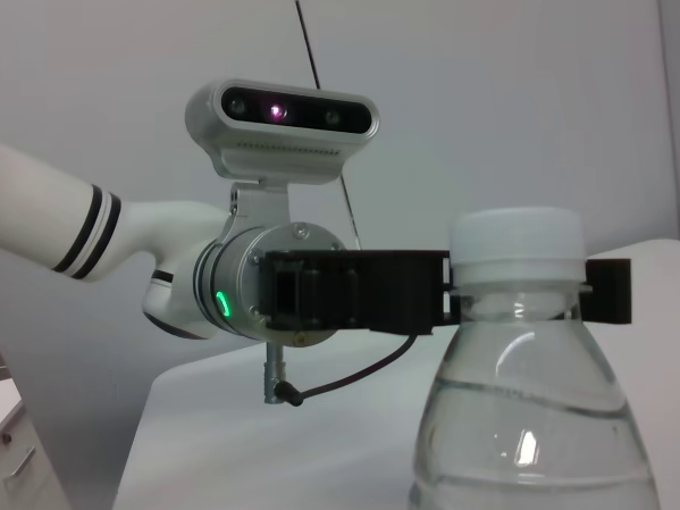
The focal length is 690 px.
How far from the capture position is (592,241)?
0.802 m

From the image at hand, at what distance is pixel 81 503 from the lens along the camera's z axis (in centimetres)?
80.6

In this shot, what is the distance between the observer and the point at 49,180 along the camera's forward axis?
0.394 m

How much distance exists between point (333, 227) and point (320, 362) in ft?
0.527

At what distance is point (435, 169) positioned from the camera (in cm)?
75.3

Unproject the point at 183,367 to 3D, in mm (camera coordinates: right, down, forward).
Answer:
(-170, 122, 747)

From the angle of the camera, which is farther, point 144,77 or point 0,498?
point 0,498

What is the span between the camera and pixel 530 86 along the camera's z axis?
0.737 meters

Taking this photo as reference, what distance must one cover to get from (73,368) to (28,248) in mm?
406

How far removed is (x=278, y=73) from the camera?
70.2 cm

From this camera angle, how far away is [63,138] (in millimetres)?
692

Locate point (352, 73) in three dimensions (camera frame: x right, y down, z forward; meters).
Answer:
(0.013, -0.187, 0.711)

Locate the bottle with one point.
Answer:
(529, 441)

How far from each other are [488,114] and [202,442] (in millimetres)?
443

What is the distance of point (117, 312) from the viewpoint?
746mm

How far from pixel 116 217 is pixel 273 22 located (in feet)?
1.179

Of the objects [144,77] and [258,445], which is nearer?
[258,445]

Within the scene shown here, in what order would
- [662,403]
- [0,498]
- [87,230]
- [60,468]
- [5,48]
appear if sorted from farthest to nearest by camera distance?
1. [0,498]
2. [60,468]
3. [5,48]
4. [662,403]
5. [87,230]
